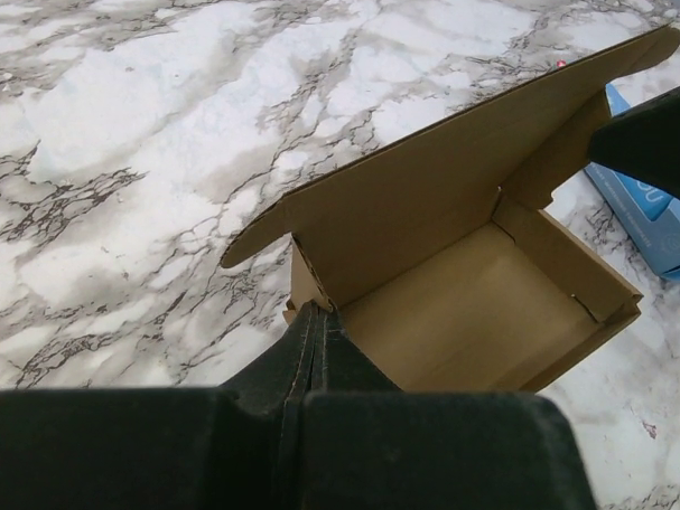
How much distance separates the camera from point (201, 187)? approximately 24 cm
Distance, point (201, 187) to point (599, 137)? approximately 19 cm
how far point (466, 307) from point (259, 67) approximately 20 cm
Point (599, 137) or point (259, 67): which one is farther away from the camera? point (259, 67)
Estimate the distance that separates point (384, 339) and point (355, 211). approximately 10 cm
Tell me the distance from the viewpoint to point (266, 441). approximately 5 cm
